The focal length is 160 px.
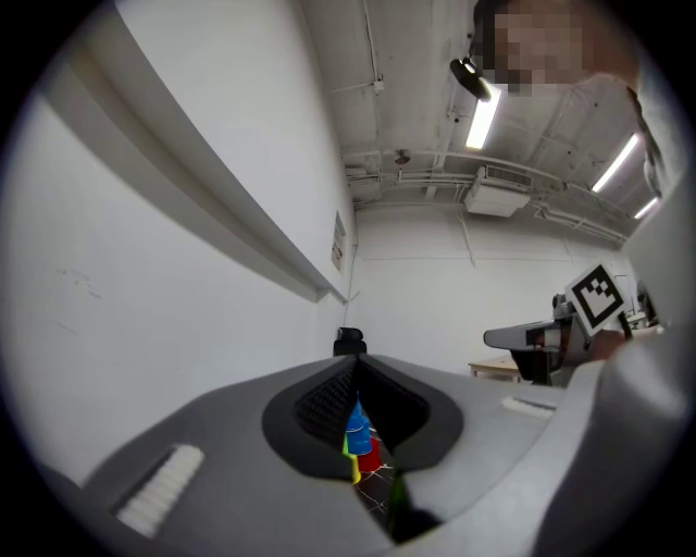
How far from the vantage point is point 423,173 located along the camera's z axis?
1920 mm

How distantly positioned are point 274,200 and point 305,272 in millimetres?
621

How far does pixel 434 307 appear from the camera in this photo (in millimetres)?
1929

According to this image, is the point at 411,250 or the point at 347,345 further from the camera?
the point at 411,250

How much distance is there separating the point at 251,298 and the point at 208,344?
0.280 metres

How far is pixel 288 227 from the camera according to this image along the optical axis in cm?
69.7

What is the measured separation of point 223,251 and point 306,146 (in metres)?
0.764

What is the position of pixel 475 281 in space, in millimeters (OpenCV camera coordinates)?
(1748, 75, 1947)

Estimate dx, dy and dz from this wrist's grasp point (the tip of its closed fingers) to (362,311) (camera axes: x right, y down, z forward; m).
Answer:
(0.154, 0.406, 1.944)

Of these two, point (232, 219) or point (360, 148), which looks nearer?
point (232, 219)

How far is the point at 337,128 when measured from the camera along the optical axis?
4.721 feet

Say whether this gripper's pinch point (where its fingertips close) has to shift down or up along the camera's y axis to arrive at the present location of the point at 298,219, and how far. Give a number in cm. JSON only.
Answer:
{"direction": "up", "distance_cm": 34.2}

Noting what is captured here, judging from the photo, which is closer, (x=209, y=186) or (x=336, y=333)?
(x=209, y=186)

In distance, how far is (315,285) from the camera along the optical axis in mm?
1443

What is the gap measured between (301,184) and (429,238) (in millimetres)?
2072

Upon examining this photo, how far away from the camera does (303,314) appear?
47.41 inches

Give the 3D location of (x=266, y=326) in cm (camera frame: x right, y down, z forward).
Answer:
(-43.0, 26.5, 77.4)

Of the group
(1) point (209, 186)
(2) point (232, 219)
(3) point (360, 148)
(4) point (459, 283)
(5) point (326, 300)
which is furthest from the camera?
(4) point (459, 283)

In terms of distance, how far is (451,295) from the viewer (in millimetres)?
1943

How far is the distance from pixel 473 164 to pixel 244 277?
310.0 cm

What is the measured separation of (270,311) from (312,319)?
58.8cm

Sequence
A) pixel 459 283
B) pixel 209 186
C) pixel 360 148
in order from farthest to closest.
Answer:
1. pixel 459 283
2. pixel 360 148
3. pixel 209 186

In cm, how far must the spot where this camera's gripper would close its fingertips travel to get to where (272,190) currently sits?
67.1

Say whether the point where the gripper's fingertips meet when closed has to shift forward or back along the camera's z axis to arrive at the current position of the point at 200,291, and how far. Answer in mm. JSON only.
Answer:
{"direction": "forward", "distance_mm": 318}

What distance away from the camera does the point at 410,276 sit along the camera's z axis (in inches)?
83.59

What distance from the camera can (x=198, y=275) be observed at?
42.2 cm

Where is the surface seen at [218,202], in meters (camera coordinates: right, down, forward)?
(-0.484, -0.268, 0.475)
